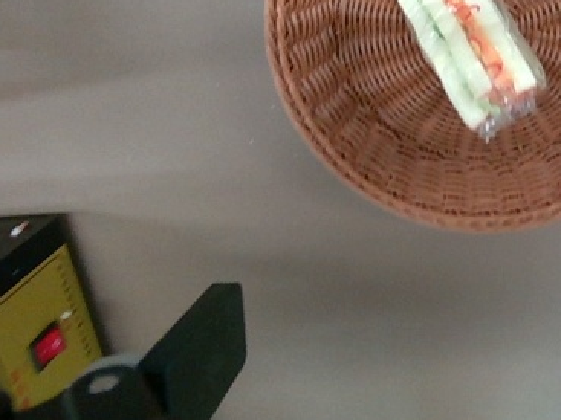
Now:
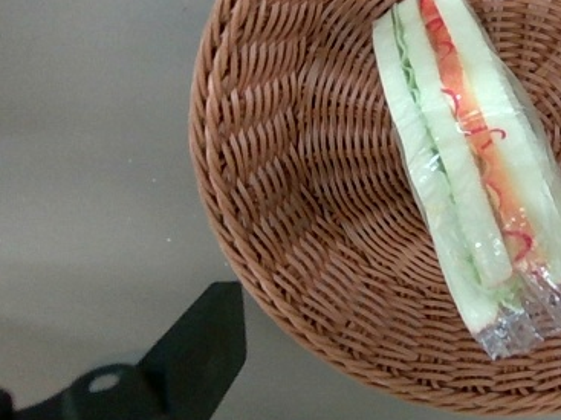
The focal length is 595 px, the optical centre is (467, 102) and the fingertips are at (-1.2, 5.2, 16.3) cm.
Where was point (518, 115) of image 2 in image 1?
out of view
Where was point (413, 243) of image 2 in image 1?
[430, 117]
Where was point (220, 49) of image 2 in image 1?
out of view
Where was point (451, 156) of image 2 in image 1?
[445, 26]
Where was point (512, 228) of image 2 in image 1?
[489, 62]
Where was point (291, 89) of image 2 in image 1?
[329, 12]
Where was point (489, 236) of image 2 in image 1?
[476, 69]
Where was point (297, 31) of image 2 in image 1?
out of view
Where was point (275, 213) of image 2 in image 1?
[330, 102]
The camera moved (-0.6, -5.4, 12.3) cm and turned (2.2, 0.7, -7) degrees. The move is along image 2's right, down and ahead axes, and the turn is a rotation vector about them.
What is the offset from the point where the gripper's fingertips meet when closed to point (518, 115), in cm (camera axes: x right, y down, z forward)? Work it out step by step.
Same point in image 1: out of view, so can't triangulate
Depth ~ 23.3 cm
Right of the camera = (x - centre x) * depth / focal length = (518 - 467) * 23.3 / 595 = 2.0 cm
Down from the camera = (y - centre y) * depth / focal length = (115 - 102) * 23.3 / 595 = 0.5 cm
From the fingertips = (right, down, depth) - fingertips = (2.0, 0.5, 23.3) - (-1.2, 5.2, 16.3) = (3.2, -4.7, 7.0) cm
Would closing now pinch that exact spot? no
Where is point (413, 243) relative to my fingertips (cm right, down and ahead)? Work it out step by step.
Same point in image 1: (430, 117)
Lens distortion: small
Without the rotation = (430, 117) rotated by (-2.2, -0.7, 7) degrees = (420, 135)
Parallax in y = 135 - 243 = -108 px
Pixels from centre = 135 - 102 = 33 px
Depth = (focal length * move down - pixels from centre * move ahead) / parallax = (595 * (-5.4) - 33 * 12.3) / (-108) = (-3213 - 405.9) / (-108) = -3618.9 / (-108) = 33.5 cm
Right of the camera = (x - centre x) * depth / focal length = (413 - 467) * 33.5 / 595 = -3.0 cm
Down from the camera = (y - centre y) * depth / focal length = (243 - 102) * 33.5 / 595 = 7.9 cm
From the fingertips = (right, down, depth) - fingertips = (-3.0, 7.9, 33.5) - (-1.2, 5.2, 16.3) = (-1.8, 2.7, 17.2) cm
Would closing now pinch that exact spot? no
